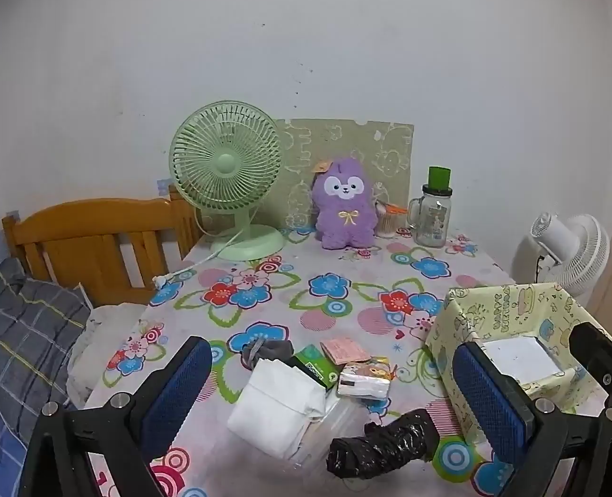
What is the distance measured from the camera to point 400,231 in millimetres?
740

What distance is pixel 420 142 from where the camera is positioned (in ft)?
2.271

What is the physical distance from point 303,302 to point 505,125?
0.763m

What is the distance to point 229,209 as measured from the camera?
55.4 centimetres

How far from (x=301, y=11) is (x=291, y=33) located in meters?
0.070

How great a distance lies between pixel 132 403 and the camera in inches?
2.55

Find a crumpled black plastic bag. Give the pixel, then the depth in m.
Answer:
[382, 443], 0.210 m

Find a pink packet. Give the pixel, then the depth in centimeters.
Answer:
(344, 349), 32.5 centimeters

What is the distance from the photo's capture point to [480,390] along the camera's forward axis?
0.242ft

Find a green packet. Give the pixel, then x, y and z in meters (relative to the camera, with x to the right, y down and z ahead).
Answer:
(315, 365), at (0.009, 0.129, 0.304)

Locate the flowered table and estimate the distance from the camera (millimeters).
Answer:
(279, 284), 524 millimeters

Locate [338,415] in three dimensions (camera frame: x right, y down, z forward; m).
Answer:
(0.030, 0.169, 0.257)

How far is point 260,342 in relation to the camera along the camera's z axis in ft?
1.096

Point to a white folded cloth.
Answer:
[275, 405]

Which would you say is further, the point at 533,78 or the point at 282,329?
the point at 533,78

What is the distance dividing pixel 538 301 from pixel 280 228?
637mm

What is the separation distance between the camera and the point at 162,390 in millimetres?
74

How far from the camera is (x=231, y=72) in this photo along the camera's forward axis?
2.026 feet

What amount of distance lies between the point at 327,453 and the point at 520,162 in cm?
92.5

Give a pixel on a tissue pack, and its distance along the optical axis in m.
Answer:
[365,379], 0.259 m

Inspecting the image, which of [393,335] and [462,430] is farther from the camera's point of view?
[393,335]

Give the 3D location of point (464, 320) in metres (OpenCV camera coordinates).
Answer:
(0.159, 0.072, 0.256)

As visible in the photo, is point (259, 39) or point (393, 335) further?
point (259, 39)
